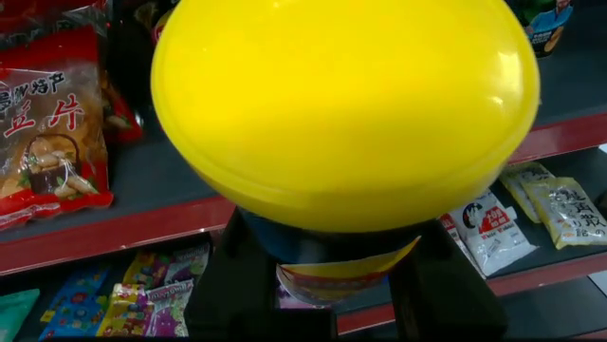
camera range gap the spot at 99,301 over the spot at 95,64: 26.9 cm.
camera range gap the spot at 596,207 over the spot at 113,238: 36.2 cm.
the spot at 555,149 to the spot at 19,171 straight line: 61.8 cm.
